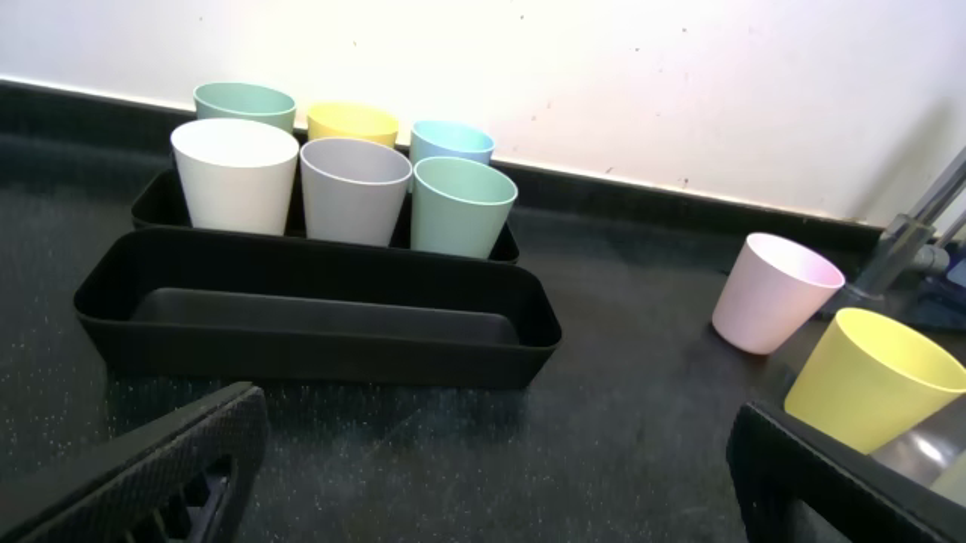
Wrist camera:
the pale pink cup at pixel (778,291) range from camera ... 37.5 cm
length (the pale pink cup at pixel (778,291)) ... 10.0 cm
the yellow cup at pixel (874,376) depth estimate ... 29.4 cm
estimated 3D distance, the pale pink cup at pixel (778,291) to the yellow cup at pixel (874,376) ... 9.4 cm
